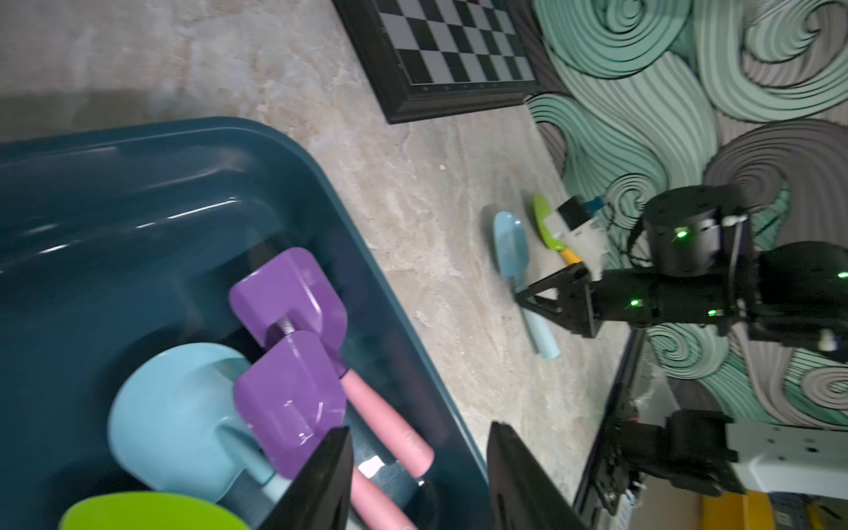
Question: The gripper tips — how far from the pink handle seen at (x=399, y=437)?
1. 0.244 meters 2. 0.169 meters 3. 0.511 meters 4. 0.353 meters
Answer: 2

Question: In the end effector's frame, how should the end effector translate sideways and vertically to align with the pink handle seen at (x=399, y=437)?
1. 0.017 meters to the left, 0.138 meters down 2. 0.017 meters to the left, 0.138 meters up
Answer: 1

